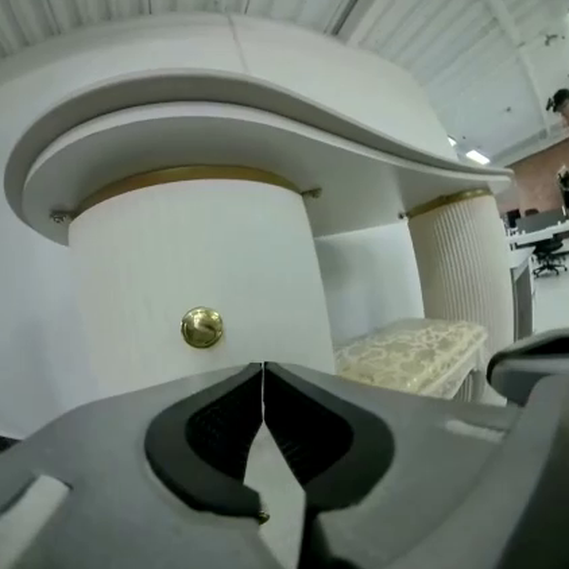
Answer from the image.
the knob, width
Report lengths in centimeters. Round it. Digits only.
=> 3
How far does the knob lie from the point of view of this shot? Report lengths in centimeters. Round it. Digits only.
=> 13
